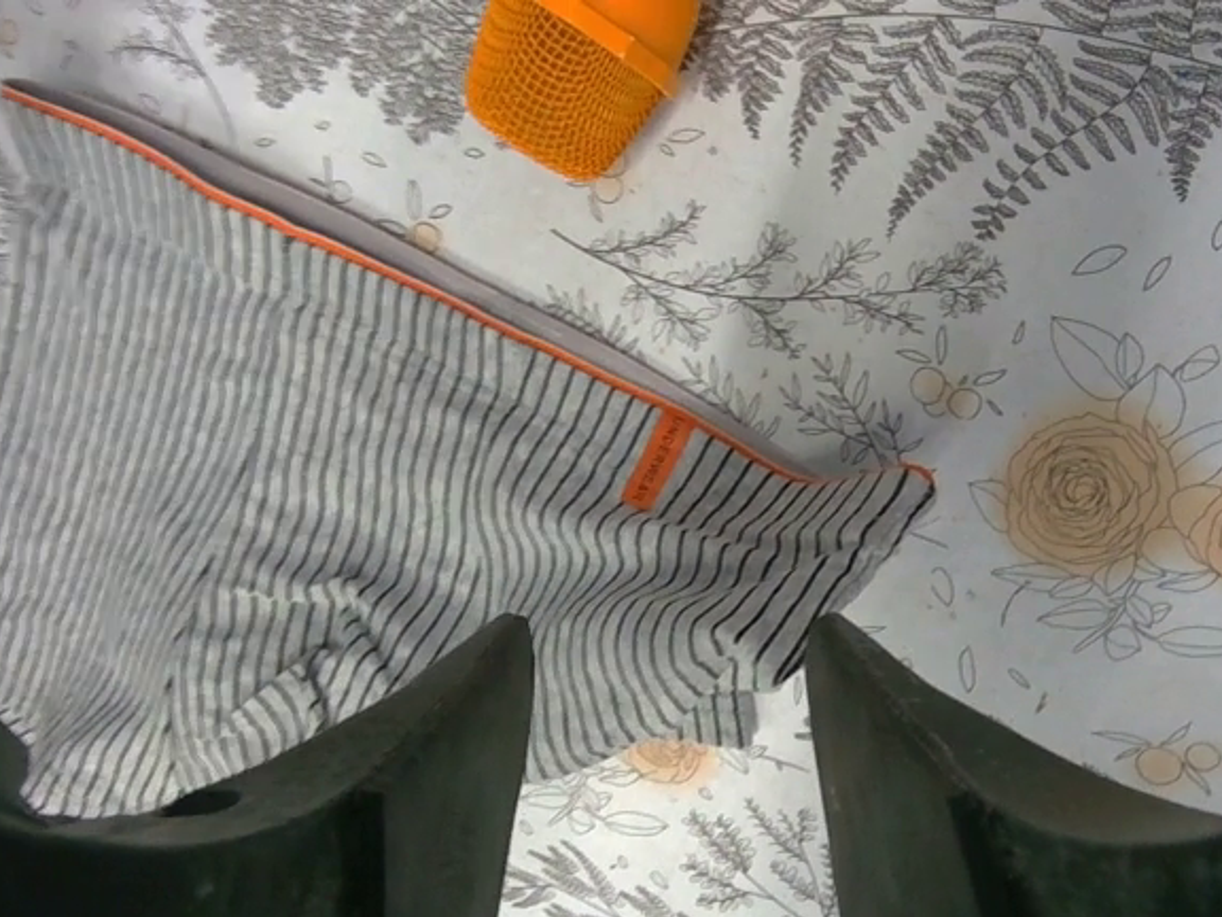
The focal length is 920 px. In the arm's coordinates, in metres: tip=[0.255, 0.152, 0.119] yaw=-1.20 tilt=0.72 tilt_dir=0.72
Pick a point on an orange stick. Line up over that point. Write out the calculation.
Orange stick: pixel (582, 75)
Going straight down, the gripper lands at: (779, 515)
Error right in the picture: about -0.041 m
Error up in the picture: about 0.105 m
Picture right, in the arm's axes = (cos(yaw), sin(yaw)) = (cos(-1.20), sin(-1.20)) = (0.362, -0.932)
Picture up, in the arm's axes = (-sin(yaw), cos(yaw)) = (0.932, 0.362)
Move = error right * picture right + error up * picture up = -0.041 * (0.362, -0.932) + 0.105 * (0.932, 0.362) = (0.083, 0.076) m
Goal = tip + move = (0.255, 0.152) + (0.083, 0.076) = (0.338, 0.228) m
Distance to move = sqrt(0.083^2 + 0.076^2) = 0.113 m
Lined up already (within 0.02 m)? 0.113 >= 0.02, so no
